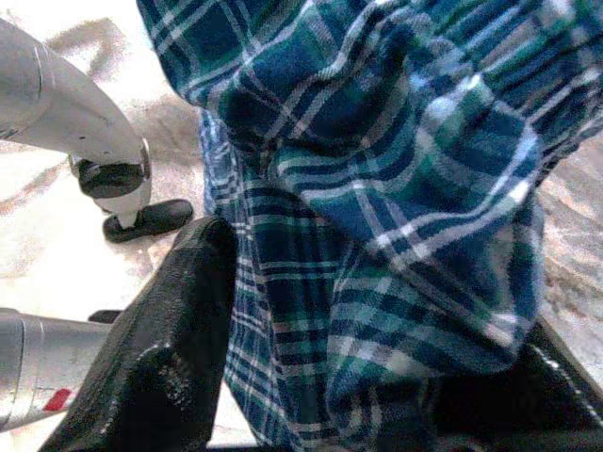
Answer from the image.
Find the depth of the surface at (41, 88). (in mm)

~312 mm

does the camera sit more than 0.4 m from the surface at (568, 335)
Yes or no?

yes

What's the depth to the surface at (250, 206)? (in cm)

~9.0 cm

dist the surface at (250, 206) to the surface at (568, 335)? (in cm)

~98.3 cm

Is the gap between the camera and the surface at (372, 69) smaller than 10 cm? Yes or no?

yes

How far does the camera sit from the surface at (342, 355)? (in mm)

~66 mm

